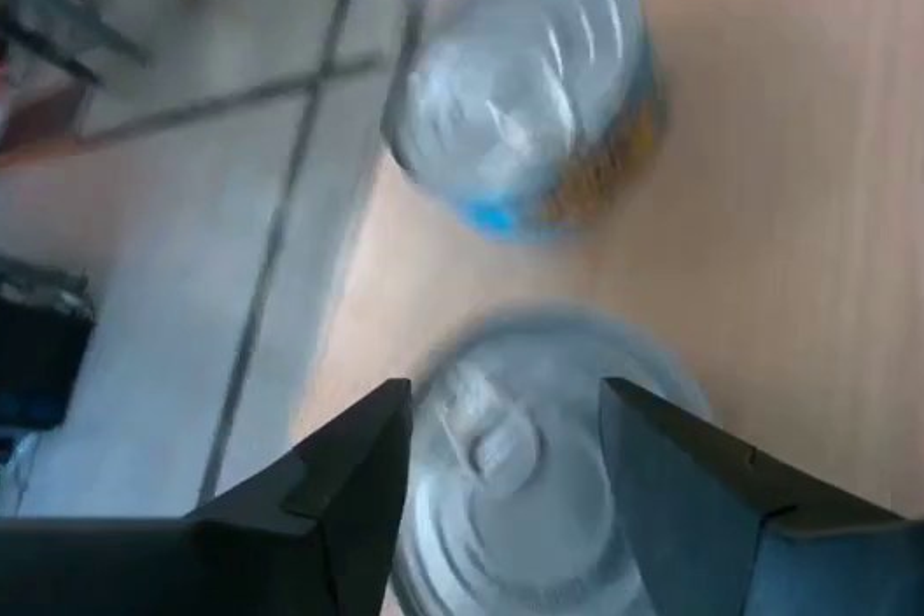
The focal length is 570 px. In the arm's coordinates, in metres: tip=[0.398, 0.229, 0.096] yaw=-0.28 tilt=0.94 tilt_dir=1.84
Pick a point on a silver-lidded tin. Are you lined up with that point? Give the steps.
Silver-lidded tin: pixel (527, 497)
Spot straight below the gripper: (561, 425)
Error right in the image ≈ -0.010 m
Error up in the image ≈ -0.014 m
Image right, in the arm's axes = (cos(yaw), sin(yaw)) = (cos(-0.28), sin(-0.28)) = (0.961, -0.276)
Image up, in the arm's axes = (-sin(yaw), cos(yaw)) = (0.276, 0.961)
Move = error right × image right + error up × image up = -0.010 × (0.961, -0.276) + (-0.014) × (0.276, 0.961) = (-0.013, -0.011) m
Goal = tip + move = (0.398, 0.229) + (-0.013, -0.011) = (0.385, 0.218) m
Distance to move = √((-0.013)² + (-0.011)²) = 0.017 m
Lined up (within 0.02 m)? 0.017 < 0.02, so yes
